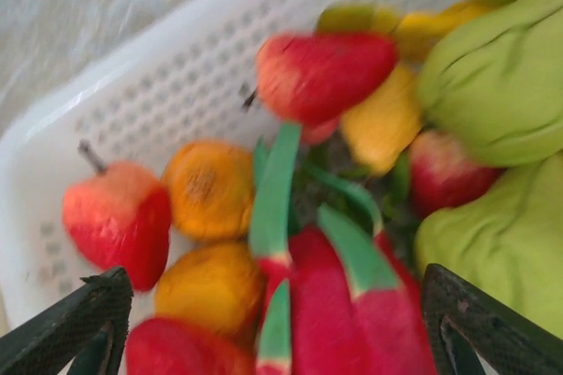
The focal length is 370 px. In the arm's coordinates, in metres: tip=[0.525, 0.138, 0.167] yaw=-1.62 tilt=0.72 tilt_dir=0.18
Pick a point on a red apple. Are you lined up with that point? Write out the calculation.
Red apple: pixel (119, 224)
Spot straight below the gripper: (306, 267)
Offset right in the picture ≈ -0.089 m
Offset up in the picture ≈ 0.020 m
Picture right, in the arm's axes = (cos(yaw), sin(yaw)) = (cos(-1.62), sin(-1.62)) = (-0.049, -0.999)
Picture up, in the arm's axes = (-sin(yaw), cos(yaw)) = (0.999, -0.049)
Move = offset right × picture right + offset up × picture up = -0.089 × (-0.049, -0.999) + 0.020 × (0.999, -0.049) = (0.024, 0.088) m
Goal = tip + move = (0.525, 0.138) + (0.024, 0.088) = (0.549, 0.226) m
Distance to move = √(0.024² + 0.088²) = 0.091 m
Lined up (within 0.02 m)? 0.091 ≥ 0.02, so no
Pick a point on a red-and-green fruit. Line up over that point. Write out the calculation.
Red-and-green fruit: pixel (358, 300)
Spot straight below the gripper: (306, 267)
Offset right in the picture ≈ 0.022 m
Offset up in the picture ≈ -0.013 m
Picture right, in the arm's axes = (cos(yaw), sin(yaw)) = (cos(-1.62), sin(-1.62)) = (-0.049, -0.999)
Picture up, in the arm's axes = (-sin(yaw), cos(yaw)) = (0.999, -0.049)
Move = offset right × picture right + offset up × picture up = 0.022 × (-0.049, -0.999) + (-0.013) × (0.999, -0.049) = (-0.014, -0.021) m
Goal = tip + move = (0.525, 0.138) + (-0.014, -0.021) = (0.511, 0.117) m
Distance to move = √((-0.014)² + (-0.021)²) = 0.025 m
Lined up to begin with (within 0.02 m)? 0.025 ≥ 0.02, so no
